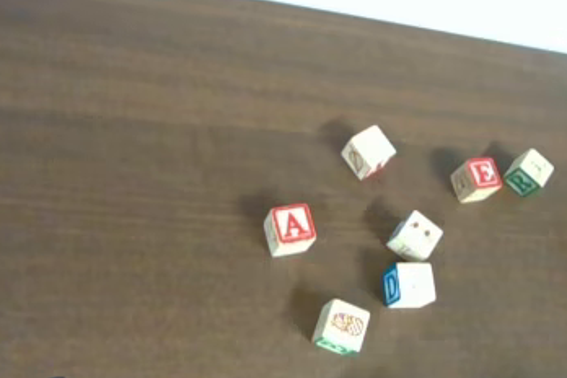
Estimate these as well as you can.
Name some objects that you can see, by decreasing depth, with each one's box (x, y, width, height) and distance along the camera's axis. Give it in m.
- white letter block: [503, 148, 51, 49]; 0.508 m
- white letter block: [451, 158, 51, 46]; 0.483 m
- white letter block: [342, 125, 54, 56]; 0.457 m
- white letter block: [386, 210, 57, 51]; 0.438 m
- white letter block: [383, 262, 54, 46]; 0.419 m
- white letter block: [264, 204, 52, 53]; 0.404 m
- white letter block: [313, 300, 57, 55]; 0.387 m

